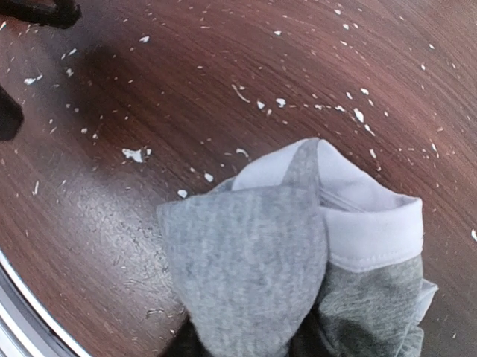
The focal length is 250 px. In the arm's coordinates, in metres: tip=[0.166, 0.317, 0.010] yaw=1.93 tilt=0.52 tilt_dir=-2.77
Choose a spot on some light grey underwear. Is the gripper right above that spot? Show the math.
Light grey underwear: at (254, 245)
Spot straight below the gripper: (246, 312)
Offset right in the picture: about 0.003 m
Offset up in the picture: about 0.032 m
Picture right, in the arm's axes = (cos(yaw), sin(yaw)) = (cos(1.93), sin(1.93)) = (-0.352, 0.936)
Picture up, in the arm's axes = (-sin(yaw), cos(yaw)) = (-0.936, -0.352)
Move = offset right * picture right + offset up * picture up = 0.003 * (-0.352, 0.936) + 0.032 * (-0.936, -0.352) = (-0.031, -0.008) m
New position = tip + move = (0.166, 0.317) + (-0.031, -0.008) = (0.135, 0.309) m
Distance to move = sqrt((-0.031)^2 + (-0.008)^2) = 0.032 m
Lined up (within 0.02 m)? 0.032 >= 0.02, so no
